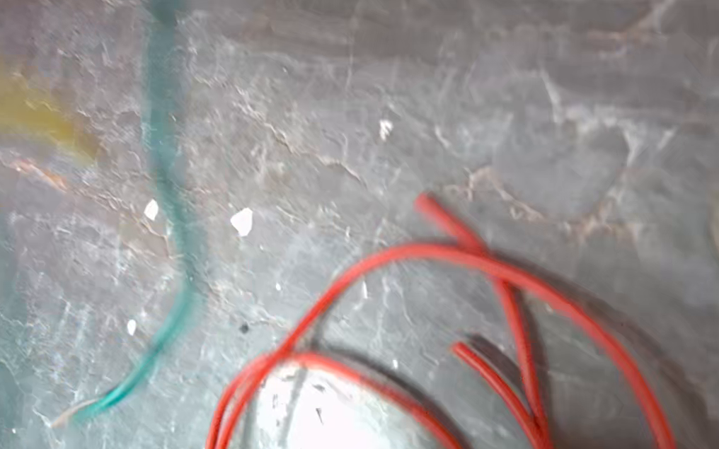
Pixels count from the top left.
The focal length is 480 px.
### What's the z-distance of the spot at pixel column 140, row 249 from the camera?
7.5 inches

### Please tell me the depth of the spot at pixel column 475, row 335 as seen from the camera.
4.9 inches

### How far from the spot at pixel column 291, row 230 is the spot at pixel column 197, row 13?
4.1 inches

### Is the spot at pixel column 83, row 438 at a shallower depth than the spot at pixel column 291, row 230? (Y/N)
N

### Compute the norm of the vector from the spot at pixel column 475, row 335 to the spot at pixel column 463, row 370.
0.4 inches

### Check whether the distance from the camera to the spot at pixel column 197, row 13 is below 10 inches. (Y/N)
Y

### What's the camera depth reading for the spot at pixel column 709, row 105?
4.4 inches

